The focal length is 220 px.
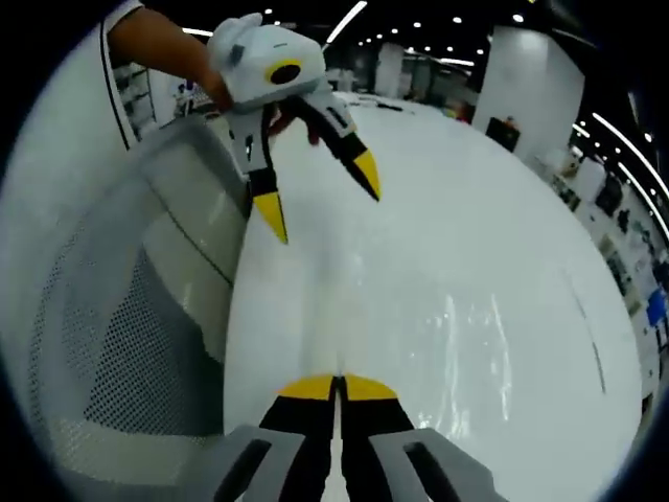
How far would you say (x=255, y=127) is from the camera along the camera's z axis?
155 mm

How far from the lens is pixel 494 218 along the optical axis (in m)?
0.34

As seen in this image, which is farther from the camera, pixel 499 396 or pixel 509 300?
pixel 509 300

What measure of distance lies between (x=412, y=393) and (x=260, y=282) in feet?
0.59

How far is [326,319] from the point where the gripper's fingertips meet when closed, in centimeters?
7.4

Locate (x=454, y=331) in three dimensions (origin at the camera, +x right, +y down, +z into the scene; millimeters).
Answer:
(124, 67, 198)

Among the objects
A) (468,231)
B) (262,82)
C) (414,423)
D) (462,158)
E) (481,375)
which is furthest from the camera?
(462,158)

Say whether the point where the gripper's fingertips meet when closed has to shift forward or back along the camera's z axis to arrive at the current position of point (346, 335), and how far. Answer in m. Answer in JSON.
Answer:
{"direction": "forward", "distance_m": 0.064}

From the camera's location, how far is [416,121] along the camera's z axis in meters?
0.77

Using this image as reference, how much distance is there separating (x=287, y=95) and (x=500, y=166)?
2.709 feet

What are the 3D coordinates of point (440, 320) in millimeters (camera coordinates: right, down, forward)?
(110, 56, 205)

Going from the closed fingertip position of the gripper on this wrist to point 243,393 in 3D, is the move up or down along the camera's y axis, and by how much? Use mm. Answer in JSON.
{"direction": "down", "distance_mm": 49}

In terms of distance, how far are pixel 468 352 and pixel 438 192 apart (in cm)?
29.5

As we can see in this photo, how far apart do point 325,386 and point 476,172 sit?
64.3cm

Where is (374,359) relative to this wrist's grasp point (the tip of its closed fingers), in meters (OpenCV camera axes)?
(0.024, 0.025, 0.051)

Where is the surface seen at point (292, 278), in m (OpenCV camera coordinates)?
(-0.043, 0.012, 0.224)

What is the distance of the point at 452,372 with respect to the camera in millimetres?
170

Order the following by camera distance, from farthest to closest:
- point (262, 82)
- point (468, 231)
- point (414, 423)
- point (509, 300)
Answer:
1. point (468, 231)
2. point (509, 300)
3. point (414, 423)
4. point (262, 82)

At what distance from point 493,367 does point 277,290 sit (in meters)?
0.24

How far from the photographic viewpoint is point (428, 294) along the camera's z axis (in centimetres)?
22.4

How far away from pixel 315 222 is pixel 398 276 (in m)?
0.12

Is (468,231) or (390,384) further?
(468,231)

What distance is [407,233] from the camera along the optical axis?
0.28 meters

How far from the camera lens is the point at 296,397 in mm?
78

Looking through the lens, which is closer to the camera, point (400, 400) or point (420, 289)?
point (400, 400)

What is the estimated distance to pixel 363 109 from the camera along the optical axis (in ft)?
2.65

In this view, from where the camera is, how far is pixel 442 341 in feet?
0.63
